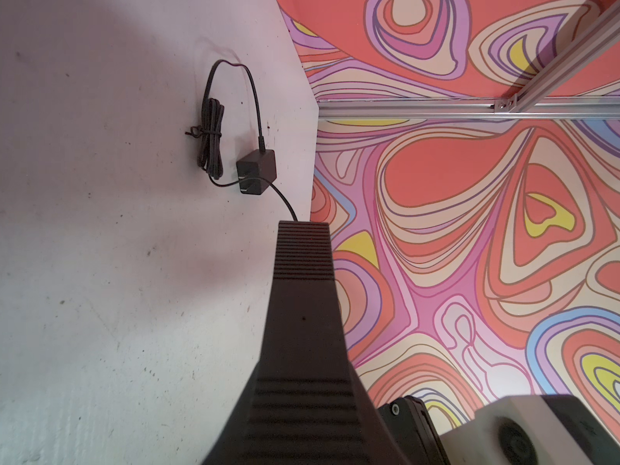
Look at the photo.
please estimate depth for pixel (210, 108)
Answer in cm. 21.1 cm
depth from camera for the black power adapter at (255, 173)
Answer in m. 0.276 m
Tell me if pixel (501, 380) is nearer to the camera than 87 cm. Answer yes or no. yes
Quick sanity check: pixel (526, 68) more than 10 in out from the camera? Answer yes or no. yes
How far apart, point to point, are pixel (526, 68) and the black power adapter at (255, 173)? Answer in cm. 57.3 cm
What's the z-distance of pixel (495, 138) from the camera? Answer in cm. 62.0 cm
